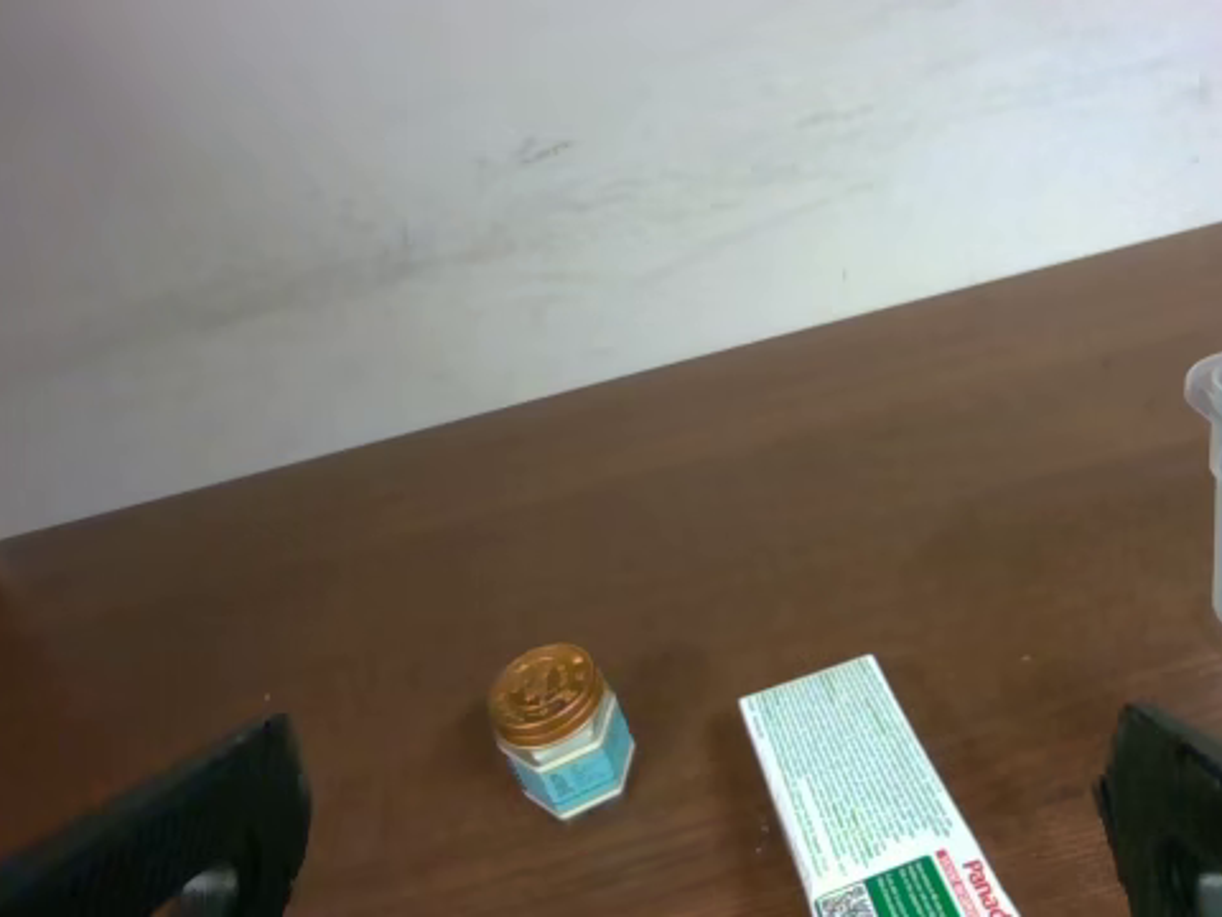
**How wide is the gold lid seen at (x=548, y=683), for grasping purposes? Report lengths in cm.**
About 3.8 cm.

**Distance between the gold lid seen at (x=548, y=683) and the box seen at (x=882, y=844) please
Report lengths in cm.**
About 12.3 cm.

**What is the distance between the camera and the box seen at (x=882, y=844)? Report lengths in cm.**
About 22.8 cm.

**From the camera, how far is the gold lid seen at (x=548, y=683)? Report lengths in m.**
About 0.287 m.

